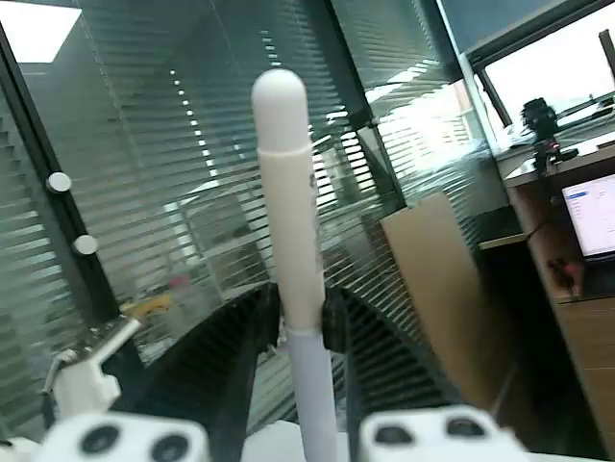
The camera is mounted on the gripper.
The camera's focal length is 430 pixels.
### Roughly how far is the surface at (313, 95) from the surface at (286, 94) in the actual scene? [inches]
50.4

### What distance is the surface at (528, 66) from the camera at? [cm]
222.6

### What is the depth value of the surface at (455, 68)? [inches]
87.4

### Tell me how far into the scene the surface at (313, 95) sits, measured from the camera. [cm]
132.6

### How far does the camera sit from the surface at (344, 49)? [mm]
1522

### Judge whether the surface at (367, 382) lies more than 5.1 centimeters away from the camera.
yes

